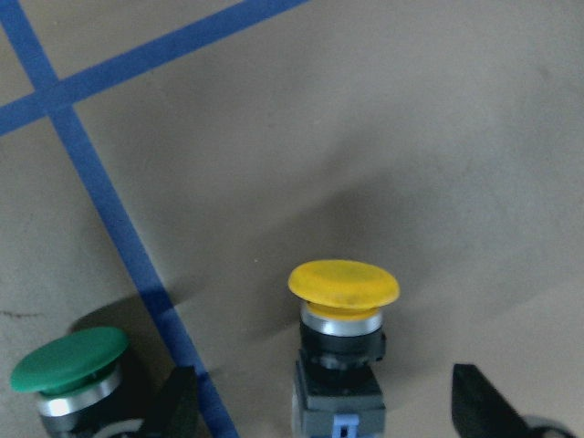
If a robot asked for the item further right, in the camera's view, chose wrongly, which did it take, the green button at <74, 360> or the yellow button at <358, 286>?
the green button
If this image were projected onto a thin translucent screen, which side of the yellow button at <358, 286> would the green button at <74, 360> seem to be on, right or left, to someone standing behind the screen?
right
